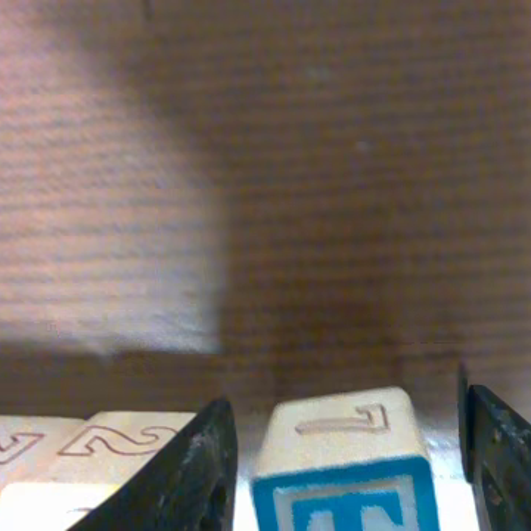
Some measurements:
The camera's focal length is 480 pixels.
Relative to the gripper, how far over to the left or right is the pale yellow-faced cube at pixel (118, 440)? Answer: 4.4 centimetres to the left
